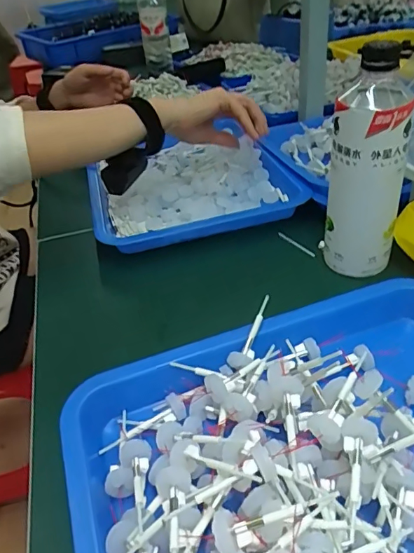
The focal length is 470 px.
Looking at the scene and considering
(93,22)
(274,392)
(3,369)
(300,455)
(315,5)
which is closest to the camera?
(300,455)

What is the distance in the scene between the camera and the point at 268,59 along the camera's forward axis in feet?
3.603

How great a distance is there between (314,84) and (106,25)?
0.940 metres

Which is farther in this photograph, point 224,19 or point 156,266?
point 224,19

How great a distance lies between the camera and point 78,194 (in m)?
0.715

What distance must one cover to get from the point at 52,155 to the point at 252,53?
2.348ft

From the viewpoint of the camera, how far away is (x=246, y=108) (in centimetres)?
56.6

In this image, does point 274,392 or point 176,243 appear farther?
point 176,243

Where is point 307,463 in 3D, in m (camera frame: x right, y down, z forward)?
(0.064, 0.118, 0.298)

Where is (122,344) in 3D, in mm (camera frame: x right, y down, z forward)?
(-92, 74, 512)

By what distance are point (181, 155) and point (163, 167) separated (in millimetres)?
52

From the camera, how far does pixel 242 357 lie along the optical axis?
1.199 ft

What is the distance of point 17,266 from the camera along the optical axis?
34.39 inches

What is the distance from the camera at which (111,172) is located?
56.3 centimetres

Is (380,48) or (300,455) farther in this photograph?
(380,48)

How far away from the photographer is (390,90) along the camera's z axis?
1.332 ft

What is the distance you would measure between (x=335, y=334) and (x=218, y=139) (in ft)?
1.033

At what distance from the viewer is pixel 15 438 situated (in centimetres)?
128.5

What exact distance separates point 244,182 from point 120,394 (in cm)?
38.0

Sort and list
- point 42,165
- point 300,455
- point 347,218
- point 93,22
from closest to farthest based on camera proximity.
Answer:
point 300,455 → point 347,218 → point 42,165 → point 93,22

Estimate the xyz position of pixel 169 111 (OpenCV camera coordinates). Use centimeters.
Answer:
(-4.2, -18.4, 51.9)

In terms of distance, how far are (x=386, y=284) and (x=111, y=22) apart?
1359mm

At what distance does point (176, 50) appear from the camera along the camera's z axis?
1.208 m
